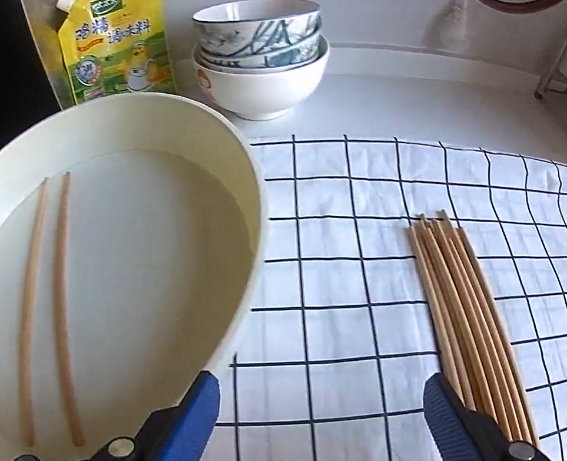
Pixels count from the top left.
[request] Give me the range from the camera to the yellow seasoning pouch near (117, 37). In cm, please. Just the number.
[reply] 34.0
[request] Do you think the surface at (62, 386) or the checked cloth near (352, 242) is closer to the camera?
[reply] surface at (62, 386)
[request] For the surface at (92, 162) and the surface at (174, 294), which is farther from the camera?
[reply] surface at (92, 162)
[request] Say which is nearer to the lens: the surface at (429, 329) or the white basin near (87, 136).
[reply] surface at (429, 329)
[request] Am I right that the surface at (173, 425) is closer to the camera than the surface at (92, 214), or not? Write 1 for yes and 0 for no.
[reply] 1
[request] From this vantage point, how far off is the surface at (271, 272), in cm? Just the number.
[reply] 26.3
